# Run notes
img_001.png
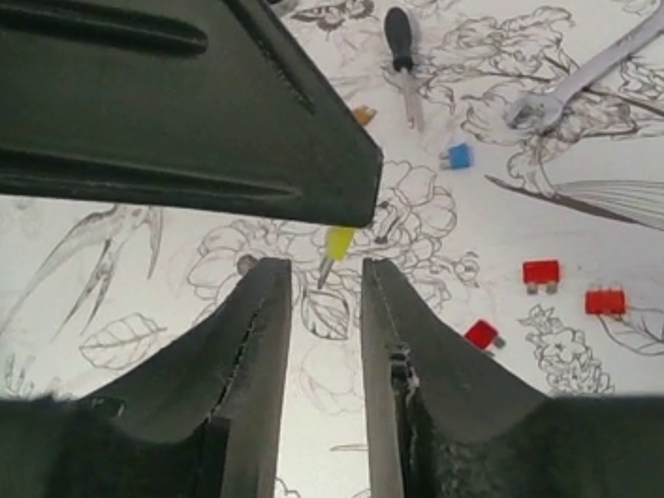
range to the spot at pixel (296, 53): 4.2in
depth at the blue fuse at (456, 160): 18.5in
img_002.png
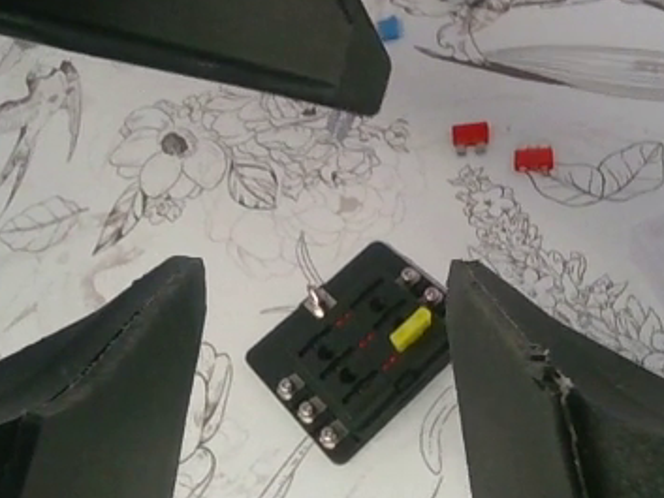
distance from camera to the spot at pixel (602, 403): 3.1in
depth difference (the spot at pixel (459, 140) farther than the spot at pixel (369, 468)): 3.1in
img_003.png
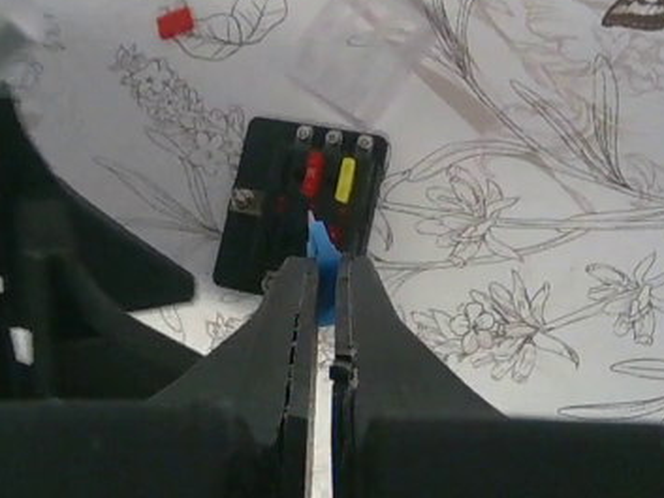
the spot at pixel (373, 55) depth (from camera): 14.1in
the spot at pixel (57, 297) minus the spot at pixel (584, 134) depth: -5.4in
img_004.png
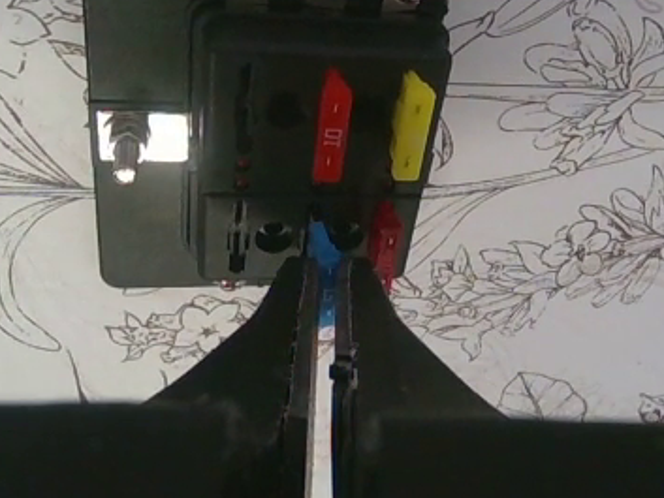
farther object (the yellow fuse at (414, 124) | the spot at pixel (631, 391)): The spot at pixel (631, 391)
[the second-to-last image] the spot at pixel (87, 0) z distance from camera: 15.7in
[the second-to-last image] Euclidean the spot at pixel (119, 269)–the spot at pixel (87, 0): 6.9in
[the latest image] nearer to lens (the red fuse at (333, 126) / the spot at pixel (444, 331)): The red fuse at (333, 126)
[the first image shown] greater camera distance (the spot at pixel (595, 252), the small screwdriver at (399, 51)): The small screwdriver at (399, 51)
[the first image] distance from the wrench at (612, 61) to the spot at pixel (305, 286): 9.9in
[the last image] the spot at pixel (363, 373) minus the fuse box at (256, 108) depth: -1.8in
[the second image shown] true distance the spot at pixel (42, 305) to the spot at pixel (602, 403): 14.8in
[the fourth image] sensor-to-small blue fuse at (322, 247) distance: 5.8in
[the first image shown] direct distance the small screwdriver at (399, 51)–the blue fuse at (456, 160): 5.0in
